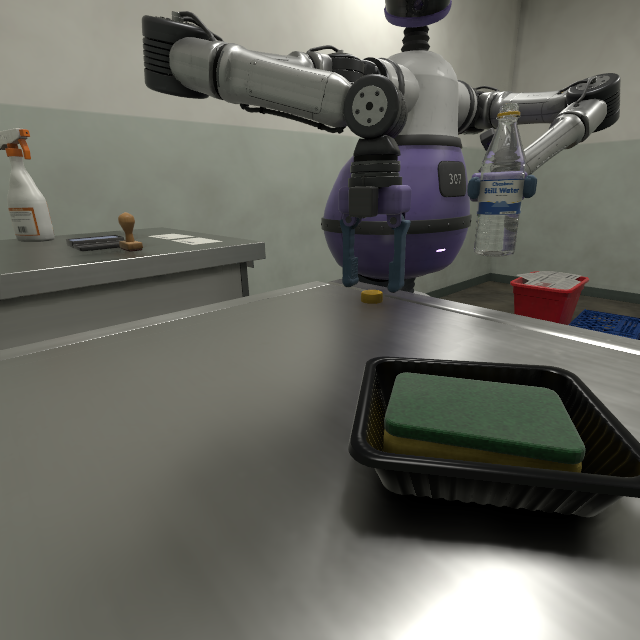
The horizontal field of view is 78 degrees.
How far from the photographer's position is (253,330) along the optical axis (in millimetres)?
453

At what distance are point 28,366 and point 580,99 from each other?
3.400ft

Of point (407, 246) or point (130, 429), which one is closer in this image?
point (130, 429)

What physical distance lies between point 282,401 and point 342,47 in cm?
271.6

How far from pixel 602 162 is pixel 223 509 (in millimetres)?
4334

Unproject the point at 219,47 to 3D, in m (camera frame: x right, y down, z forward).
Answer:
(-0.130, -0.353, 0.507)

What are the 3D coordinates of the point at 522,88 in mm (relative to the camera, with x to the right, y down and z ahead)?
(1936, -2213, 3737)

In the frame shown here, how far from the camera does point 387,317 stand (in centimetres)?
48.6

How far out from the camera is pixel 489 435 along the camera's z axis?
0.193 metres

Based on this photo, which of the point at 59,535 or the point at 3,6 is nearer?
the point at 59,535

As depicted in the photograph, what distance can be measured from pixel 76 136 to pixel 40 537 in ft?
6.170

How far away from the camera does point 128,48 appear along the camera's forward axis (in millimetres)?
1664

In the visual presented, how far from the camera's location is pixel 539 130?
3710mm

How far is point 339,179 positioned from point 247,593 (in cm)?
92.6

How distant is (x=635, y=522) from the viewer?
0.185 metres

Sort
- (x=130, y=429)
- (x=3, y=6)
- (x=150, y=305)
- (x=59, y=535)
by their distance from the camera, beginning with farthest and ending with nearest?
(x=3, y=6) > (x=150, y=305) > (x=130, y=429) > (x=59, y=535)

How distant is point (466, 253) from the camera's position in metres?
3.942

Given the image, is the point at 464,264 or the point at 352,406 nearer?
the point at 352,406

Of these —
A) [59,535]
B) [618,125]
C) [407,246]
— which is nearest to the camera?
[59,535]

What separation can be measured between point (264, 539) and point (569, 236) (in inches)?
172.19

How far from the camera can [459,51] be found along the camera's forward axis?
10.330 ft

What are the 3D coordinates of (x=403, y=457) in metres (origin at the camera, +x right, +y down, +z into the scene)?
(0.039, 0.064, 0.182)

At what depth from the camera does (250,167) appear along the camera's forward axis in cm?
216.1
